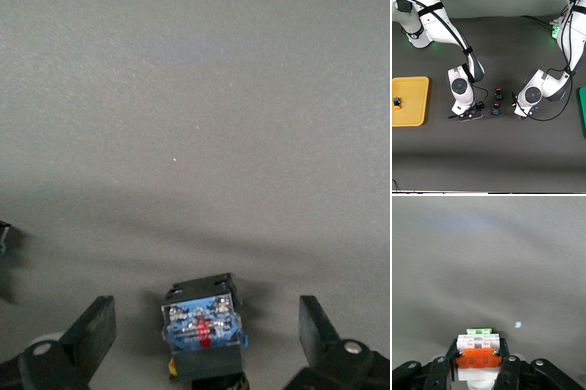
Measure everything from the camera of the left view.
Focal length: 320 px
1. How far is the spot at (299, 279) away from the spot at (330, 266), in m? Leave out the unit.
0.018
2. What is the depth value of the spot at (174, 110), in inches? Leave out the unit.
6.5
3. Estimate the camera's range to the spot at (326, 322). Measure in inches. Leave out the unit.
4.7
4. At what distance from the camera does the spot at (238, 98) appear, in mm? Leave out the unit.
160
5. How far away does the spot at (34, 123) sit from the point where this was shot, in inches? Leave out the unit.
6.8
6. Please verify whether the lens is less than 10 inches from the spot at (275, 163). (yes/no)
Yes.
